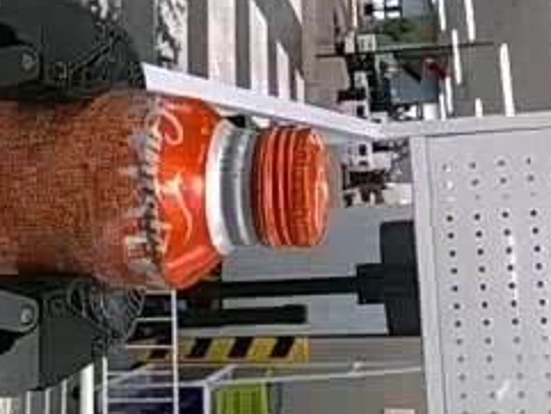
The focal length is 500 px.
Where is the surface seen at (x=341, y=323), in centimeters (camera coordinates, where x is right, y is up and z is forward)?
(24.8, -42.9, 183.2)

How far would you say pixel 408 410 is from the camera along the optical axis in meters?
1.987

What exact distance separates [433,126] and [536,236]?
0.451 feet

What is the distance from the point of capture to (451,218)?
1.485 feet

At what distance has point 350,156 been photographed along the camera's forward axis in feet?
27.310

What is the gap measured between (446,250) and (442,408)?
142 millimetres

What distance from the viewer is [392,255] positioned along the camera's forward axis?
1418 mm

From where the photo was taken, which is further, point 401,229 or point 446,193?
point 401,229

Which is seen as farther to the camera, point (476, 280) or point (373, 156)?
point (373, 156)

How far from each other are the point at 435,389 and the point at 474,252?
130 mm

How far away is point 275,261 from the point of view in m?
2.134

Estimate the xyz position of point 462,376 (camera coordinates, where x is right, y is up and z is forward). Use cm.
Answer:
(17.1, -15.4, 44.2)

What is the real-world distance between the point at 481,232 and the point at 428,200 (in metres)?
0.056

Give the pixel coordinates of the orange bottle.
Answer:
(65, 190)

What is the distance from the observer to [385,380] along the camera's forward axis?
2.022 metres

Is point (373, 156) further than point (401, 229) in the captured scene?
Yes

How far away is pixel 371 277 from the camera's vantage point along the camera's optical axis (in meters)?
1.349

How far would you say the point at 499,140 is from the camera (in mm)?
443
